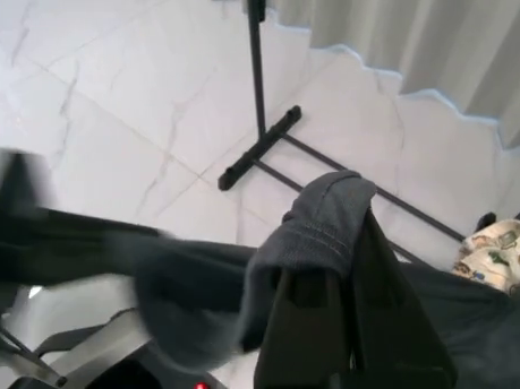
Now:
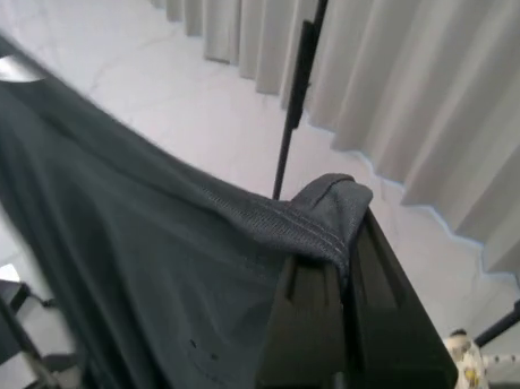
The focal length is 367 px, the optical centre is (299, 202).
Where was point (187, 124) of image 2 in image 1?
[143, 56]
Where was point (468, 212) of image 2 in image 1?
[478, 84]
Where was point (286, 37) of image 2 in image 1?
out of view
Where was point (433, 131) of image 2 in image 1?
out of view
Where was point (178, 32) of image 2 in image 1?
out of view
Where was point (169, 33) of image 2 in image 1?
out of view
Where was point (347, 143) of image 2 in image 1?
[327, 37]
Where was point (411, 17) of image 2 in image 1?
out of view
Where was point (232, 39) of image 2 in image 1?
out of view
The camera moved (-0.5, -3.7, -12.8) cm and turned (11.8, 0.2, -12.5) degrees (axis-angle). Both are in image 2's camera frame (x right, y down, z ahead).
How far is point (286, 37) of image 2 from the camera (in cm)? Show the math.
In image 1: out of view, so can't triangulate
Estimated depth ≈ 168.3 cm
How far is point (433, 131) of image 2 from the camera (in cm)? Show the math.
In image 1: out of view, so can't triangulate
Estimated depth ≈ 136.9 cm
